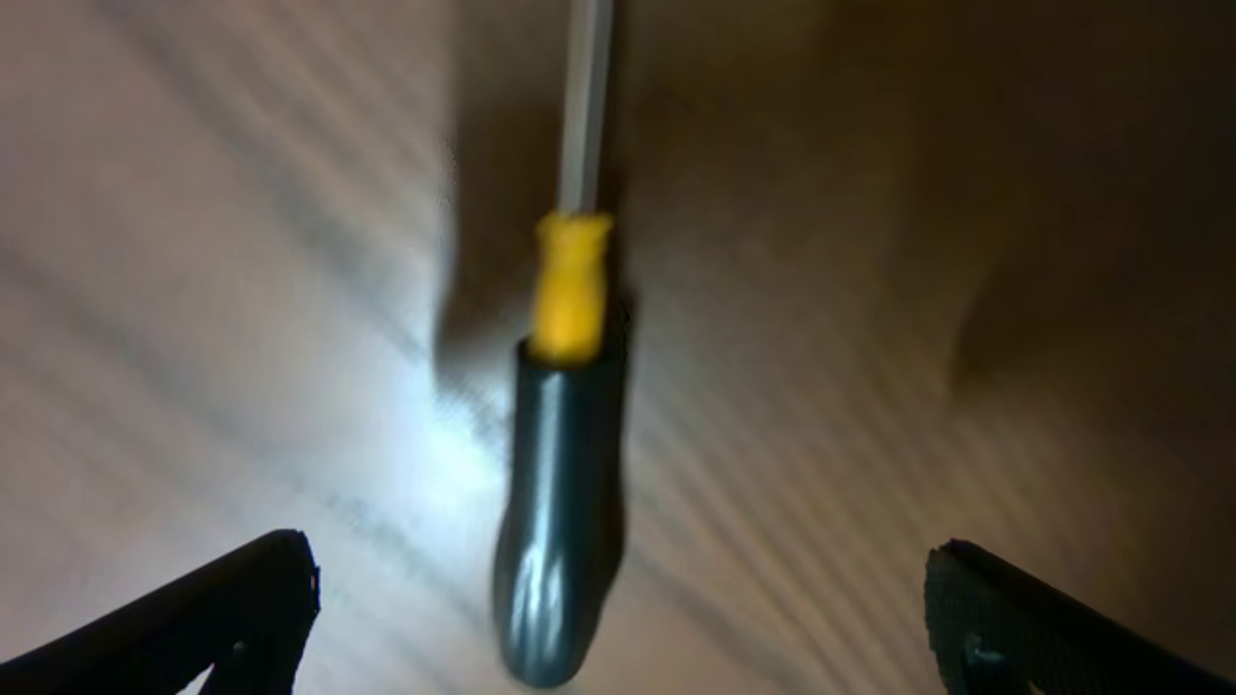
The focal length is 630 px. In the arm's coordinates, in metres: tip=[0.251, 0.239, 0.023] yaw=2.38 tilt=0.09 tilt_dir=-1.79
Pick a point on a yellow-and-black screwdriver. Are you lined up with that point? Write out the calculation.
Yellow-and-black screwdriver: pixel (561, 537)
Spot straight below the gripper: (626, 457)
Error right in the picture ≈ -0.012 m
Error up in the picture ≈ -0.012 m
Picture right, in the arm's axes = (cos(yaw), sin(yaw)) = (cos(2.38), sin(2.38)) = (-0.724, 0.690)
Picture up, in the arm's axes = (-sin(yaw), cos(yaw)) = (-0.690, -0.724)
Move = error right * picture right + error up * picture up = -0.012 * (-0.724, 0.690) + (-0.012) * (-0.690, -0.724) = (0.017, 0.000) m
New position = tip + move = (0.251, 0.239) + (0.017, 0.000) = (0.268, 0.239) m
Length of the move = sqrt(0.017^2 + 0.000^2) = 0.017 m
Lined up (within 0.02 m)? 0.017 < 0.02, so yes
